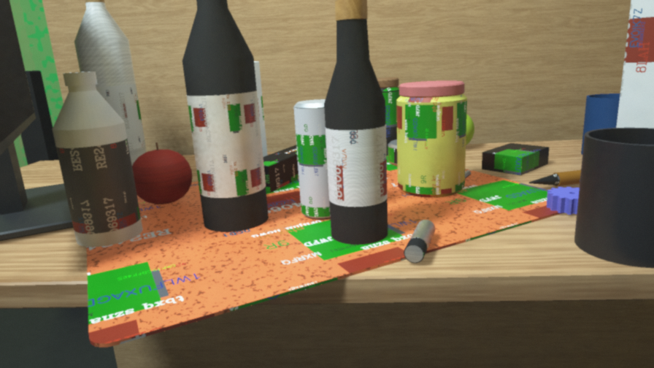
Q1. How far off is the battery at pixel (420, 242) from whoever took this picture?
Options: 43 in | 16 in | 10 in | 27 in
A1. 16 in

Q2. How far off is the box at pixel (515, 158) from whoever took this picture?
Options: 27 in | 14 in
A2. 27 in

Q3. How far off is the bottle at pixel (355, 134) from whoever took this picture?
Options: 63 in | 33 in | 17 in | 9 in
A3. 17 in

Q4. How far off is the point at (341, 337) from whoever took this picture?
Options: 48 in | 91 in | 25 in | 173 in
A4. 48 in

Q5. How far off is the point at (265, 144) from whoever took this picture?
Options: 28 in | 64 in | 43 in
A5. 28 in

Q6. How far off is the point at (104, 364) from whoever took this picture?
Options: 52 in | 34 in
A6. 52 in

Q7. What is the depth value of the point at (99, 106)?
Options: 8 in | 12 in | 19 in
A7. 19 in

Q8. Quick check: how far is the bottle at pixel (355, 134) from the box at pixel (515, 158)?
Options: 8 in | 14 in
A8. 14 in

